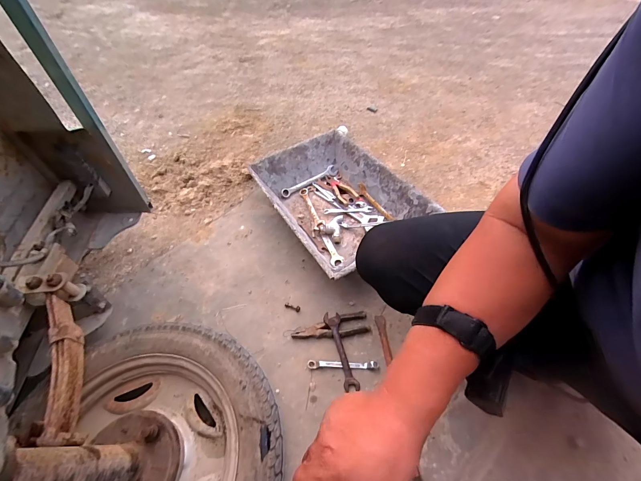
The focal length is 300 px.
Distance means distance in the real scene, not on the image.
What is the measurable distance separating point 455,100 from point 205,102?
3.449 feet

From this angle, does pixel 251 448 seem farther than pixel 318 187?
No

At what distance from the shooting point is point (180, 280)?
75.4cm

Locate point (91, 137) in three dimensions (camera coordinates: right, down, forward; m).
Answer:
(-0.470, -0.211, 0.613)

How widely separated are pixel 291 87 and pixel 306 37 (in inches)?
22.63

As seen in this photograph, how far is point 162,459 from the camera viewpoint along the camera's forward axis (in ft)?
1.450

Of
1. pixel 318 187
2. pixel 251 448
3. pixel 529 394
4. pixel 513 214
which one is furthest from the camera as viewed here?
pixel 318 187

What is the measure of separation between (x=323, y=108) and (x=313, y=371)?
3.357 feet

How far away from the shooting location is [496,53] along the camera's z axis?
4.408ft

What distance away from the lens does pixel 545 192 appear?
0.221 meters

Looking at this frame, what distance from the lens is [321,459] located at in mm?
260

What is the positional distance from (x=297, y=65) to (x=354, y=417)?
1.619 meters

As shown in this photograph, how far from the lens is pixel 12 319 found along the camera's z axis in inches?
9.93

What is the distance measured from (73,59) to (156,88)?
0.586m

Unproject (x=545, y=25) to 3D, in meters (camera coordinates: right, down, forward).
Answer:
(1.082, -1.032, 1.438)

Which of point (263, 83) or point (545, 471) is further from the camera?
point (263, 83)

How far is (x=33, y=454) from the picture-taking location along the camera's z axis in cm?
27.4

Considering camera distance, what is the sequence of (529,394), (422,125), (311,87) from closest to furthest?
(529,394)
(422,125)
(311,87)

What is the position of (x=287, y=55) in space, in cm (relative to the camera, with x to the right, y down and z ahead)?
(-17.0, -96.3, 155.7)

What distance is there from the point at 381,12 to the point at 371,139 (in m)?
1.247

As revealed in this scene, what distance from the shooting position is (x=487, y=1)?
5.359ft

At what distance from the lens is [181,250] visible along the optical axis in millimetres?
816

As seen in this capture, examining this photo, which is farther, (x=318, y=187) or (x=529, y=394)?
(x=318, y=187)
